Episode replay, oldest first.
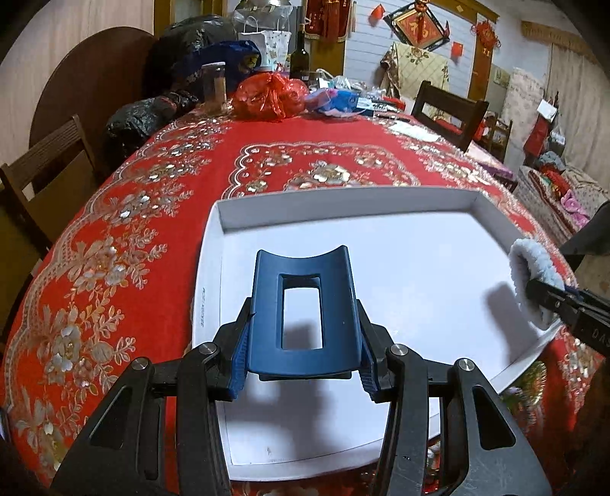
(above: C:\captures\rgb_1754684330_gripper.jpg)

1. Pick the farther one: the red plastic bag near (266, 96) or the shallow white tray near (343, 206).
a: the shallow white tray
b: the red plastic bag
b: the red plastic bag
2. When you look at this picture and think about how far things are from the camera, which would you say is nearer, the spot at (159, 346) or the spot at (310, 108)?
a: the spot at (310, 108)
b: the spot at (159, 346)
b: the spot at (159, 346)
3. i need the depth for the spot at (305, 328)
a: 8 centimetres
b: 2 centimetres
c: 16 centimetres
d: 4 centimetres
c: 16 centimetres
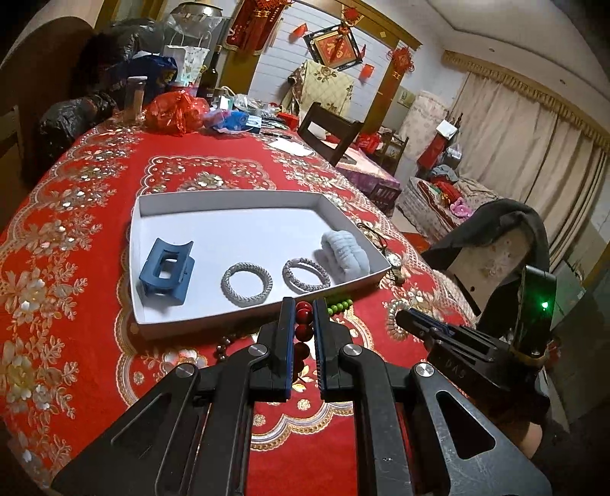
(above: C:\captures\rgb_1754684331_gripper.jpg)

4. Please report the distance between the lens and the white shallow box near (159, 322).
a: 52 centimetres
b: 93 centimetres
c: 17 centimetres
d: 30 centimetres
c: 17 centimetres
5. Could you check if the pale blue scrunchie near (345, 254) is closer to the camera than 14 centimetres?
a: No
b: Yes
a: No
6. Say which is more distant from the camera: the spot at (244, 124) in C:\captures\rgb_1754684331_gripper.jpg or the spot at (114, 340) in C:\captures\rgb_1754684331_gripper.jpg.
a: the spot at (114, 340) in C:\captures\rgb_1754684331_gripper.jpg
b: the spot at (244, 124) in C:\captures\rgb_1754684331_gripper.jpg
b: the spot at (244, 124) in C:\captures\rgb_1754684331_gripper.jpg
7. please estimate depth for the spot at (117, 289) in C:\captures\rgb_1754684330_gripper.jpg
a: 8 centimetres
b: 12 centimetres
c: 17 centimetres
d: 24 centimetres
c: 17 centimetres
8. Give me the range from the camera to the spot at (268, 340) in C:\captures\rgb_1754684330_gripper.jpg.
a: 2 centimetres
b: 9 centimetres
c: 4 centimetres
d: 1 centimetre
b: 9 centimetres
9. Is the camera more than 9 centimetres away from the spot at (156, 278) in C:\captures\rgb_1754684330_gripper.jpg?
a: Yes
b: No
a: Yes
